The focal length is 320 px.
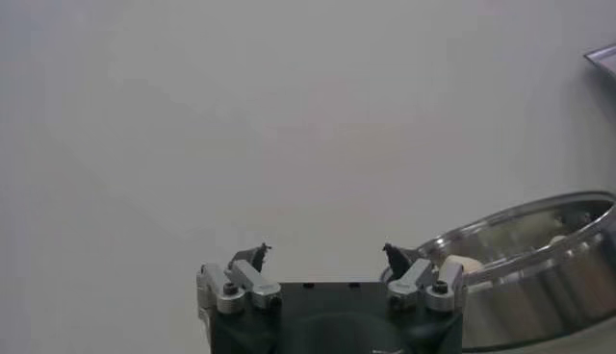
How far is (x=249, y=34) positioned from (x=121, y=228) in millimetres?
555

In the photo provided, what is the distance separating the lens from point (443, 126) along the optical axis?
83.8 centimetres

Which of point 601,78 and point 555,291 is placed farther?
point 601,78

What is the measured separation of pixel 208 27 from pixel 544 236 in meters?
0.82

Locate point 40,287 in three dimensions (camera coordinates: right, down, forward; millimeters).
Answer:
(-558, 226, 651)

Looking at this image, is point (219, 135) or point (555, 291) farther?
point (219, 135)

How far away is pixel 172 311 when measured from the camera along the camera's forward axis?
675 mm

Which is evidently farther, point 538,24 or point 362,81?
point 538,24

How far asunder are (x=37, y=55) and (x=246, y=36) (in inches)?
18.92

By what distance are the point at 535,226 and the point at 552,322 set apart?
8.92 inches

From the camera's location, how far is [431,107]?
0.84m

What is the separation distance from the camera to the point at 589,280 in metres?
0.26

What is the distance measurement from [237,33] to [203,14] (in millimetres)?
96

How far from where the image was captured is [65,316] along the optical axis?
64.9 centimetres

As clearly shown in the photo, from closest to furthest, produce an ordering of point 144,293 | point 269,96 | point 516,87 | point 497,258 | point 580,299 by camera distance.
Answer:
1. point 580,299
2. point 497,258
3. point 144,293
4. point 269,96
5. point 516,87

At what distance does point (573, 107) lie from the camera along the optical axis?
0.92 meters

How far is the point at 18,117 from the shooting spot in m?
0.69

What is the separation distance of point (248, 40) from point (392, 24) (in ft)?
1.31

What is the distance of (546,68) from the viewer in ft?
3.06

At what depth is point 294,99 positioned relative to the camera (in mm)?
790

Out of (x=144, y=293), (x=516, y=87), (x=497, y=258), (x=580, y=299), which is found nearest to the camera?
(x=580, y=299)

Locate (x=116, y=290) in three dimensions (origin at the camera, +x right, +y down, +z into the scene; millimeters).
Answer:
(-411, 240, 670)

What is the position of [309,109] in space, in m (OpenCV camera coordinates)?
(-0.001, -0.172, 0.791)
